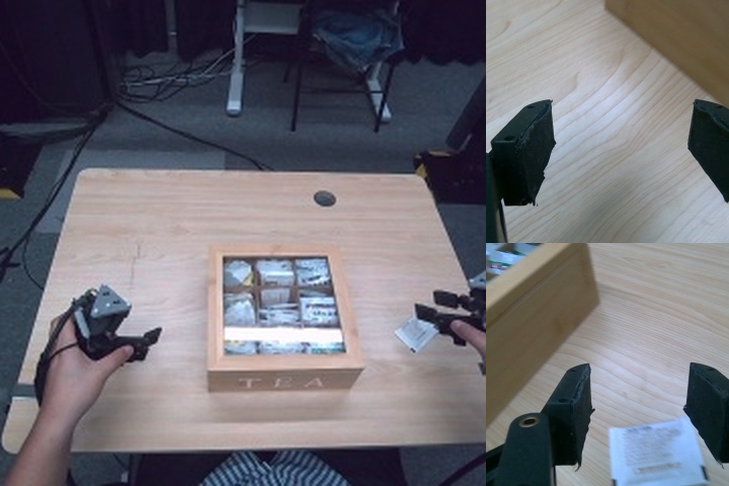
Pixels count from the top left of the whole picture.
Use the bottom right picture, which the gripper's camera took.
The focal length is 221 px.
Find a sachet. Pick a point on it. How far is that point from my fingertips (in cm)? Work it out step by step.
Where the fingertips would meet: pixel (638, 377), depth: about 11.2 cm
Sachet: pixel (655, 452), depth: about 17.2 cm
Ahead = object depth - fingertip depth = 17.2 - 11.2 = 6.0 cm
Right of the fingertips: about 1.8 cm
Down from the fingertips: about 6.2 cm
Distance = sqrt(ahead^2 + right^2 + down^2) = sqrt(6.0^2 + 1.8^2 + 6.2^2) = 8.8 cm
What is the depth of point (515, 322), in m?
0.176
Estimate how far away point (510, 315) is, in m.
0.171
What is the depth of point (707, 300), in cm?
26.2
